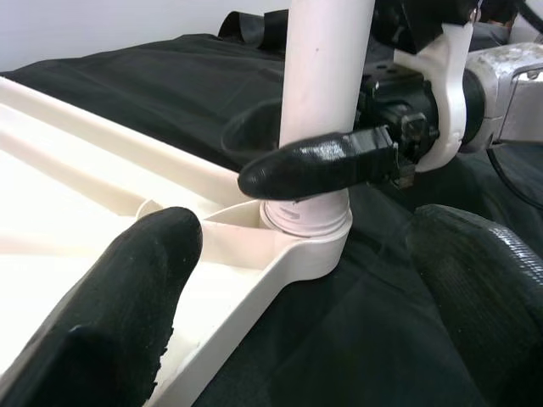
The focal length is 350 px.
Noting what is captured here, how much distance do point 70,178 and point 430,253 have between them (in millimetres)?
251

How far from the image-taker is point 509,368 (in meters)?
0.062

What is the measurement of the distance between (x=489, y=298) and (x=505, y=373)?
0.52 inches

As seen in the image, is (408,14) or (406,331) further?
(406,331)

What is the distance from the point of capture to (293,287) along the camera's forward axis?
21.5 centimetres

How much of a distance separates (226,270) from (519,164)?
29.4 cm

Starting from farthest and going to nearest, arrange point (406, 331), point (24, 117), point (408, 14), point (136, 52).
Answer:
point (136, 52)
point (24, 117)
point (406, 331)
point (408, 14)

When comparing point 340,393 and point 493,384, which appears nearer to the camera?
point 493,384

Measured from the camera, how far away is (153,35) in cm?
55.2

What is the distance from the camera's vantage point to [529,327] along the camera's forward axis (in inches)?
2.37

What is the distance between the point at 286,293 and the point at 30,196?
18.7 centimetres

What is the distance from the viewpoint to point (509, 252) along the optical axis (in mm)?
67

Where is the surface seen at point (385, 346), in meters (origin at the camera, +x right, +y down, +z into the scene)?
(0.058, 0.076, 0.184)

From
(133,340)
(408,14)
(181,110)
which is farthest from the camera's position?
(181,110)

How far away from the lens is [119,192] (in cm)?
24.0

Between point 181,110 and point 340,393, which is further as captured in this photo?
point 181,110

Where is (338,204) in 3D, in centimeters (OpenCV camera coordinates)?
(3.5, 0.1, 19.7)

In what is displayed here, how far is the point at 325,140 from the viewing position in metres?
0.158

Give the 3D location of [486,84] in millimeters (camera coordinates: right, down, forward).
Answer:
(113, -64, 186)

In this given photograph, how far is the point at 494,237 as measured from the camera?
7.1 centimetres

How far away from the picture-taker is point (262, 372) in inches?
6.77

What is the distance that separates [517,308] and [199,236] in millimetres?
75
